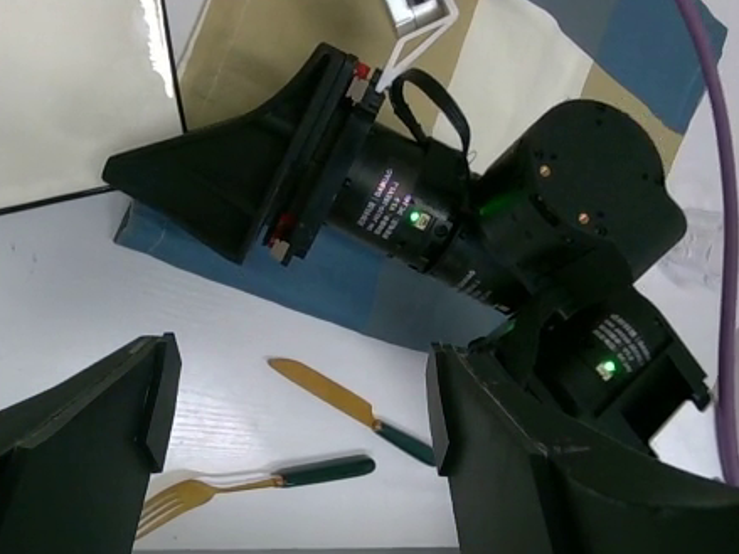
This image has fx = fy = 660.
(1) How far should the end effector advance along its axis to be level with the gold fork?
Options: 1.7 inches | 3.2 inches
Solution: 3.2 inches
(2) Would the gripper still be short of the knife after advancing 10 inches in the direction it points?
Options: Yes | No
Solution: No
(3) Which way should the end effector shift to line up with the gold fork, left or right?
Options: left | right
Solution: left
